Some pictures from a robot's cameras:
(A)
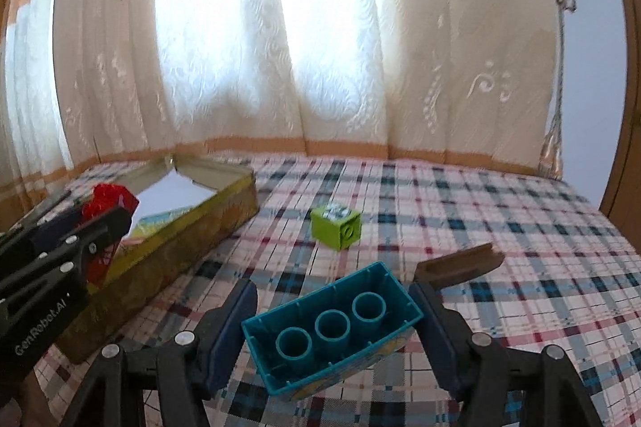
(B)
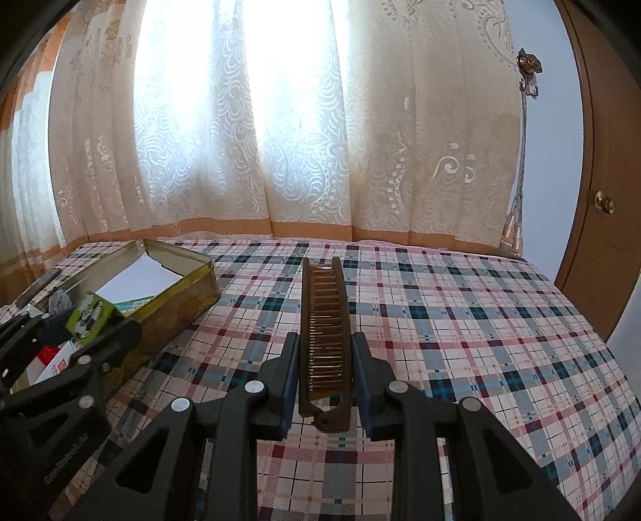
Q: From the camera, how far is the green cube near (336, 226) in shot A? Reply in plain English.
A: Close to 9.9 in.
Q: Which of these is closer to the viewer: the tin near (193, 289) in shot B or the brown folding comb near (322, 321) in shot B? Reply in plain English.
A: The brown folding comb is in front.
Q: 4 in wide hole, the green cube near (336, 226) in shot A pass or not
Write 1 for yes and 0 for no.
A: 1
